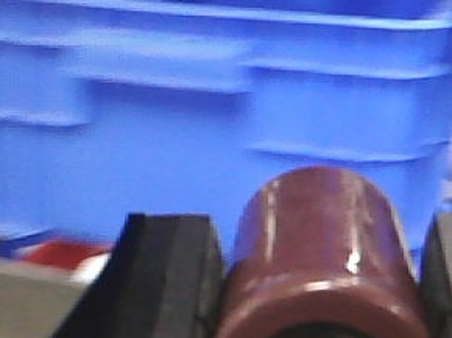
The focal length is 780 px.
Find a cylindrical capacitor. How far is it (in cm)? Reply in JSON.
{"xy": [326, 259], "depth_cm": 10.3}
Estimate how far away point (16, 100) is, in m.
0.483
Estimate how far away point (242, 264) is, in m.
0.107
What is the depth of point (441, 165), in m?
0.489
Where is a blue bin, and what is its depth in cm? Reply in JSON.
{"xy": [211, 47], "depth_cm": 42.7}
